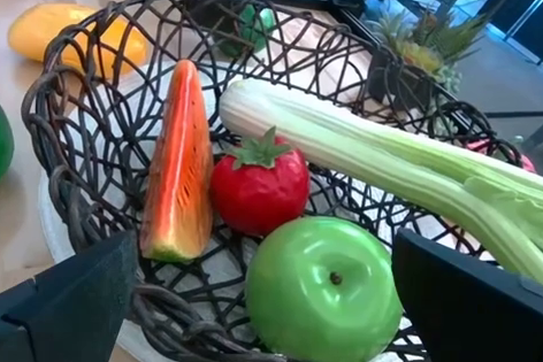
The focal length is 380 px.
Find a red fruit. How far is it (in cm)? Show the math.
Pixel: (261, 189)
Edge pixels: (215, 210), (304, 159)
Span in the image = √((304 − 215)² + (210 − 159)²) = 103 px
Actual span ≈ 6.7 cm
Distance from the camera = focal length × actual span / span in the image = 380 × 6.7 / 103 = 24.7 cm
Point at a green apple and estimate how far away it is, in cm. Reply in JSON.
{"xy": [323, 292], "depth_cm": 18.1}
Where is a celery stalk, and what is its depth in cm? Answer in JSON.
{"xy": [411, 155], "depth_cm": 22.1}
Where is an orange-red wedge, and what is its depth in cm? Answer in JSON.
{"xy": [177, 166], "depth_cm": 21.3}
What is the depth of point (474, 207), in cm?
19.7
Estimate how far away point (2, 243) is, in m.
0.228
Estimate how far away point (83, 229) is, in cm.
12.9
